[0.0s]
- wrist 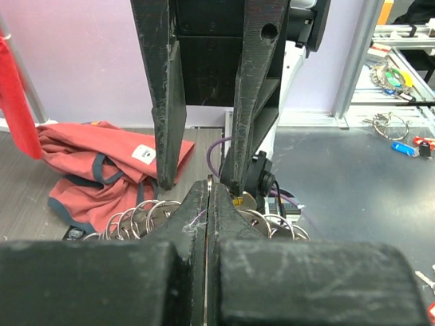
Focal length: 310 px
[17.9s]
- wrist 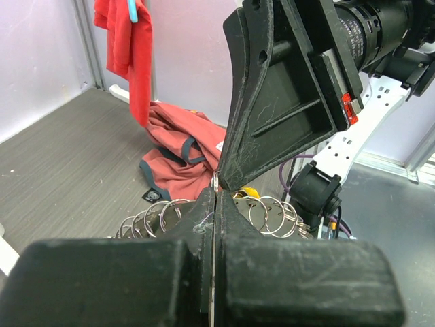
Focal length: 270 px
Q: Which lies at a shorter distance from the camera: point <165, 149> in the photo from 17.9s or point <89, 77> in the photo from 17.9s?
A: point <165, 149> in the photo from 17.9s
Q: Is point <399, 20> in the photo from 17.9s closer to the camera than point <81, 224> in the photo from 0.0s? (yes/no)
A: yes
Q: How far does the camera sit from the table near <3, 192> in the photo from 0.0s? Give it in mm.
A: 645 millimetres
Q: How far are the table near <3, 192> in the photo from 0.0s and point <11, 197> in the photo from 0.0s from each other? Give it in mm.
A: 29 millimetres
